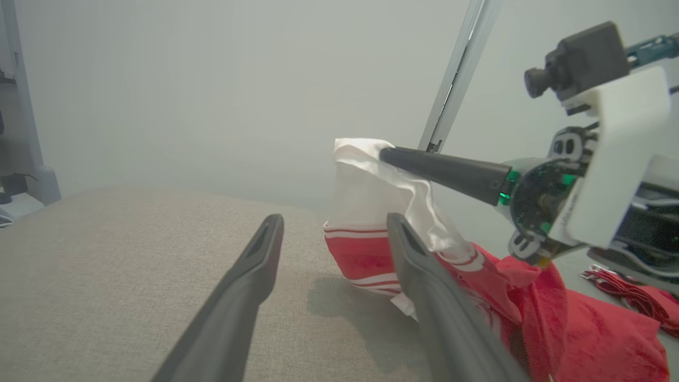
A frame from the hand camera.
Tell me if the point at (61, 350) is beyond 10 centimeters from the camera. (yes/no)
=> Yes
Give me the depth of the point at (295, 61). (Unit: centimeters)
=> 60.6 centimeters.
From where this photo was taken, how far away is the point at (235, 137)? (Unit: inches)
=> Approximately 25.9 inches.
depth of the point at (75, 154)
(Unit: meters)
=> 0.627 meters, roughly.
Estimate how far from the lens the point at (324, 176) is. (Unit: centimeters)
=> About 73.0 centimeters.
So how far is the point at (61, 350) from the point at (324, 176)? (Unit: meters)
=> Close to 0.593 meters.
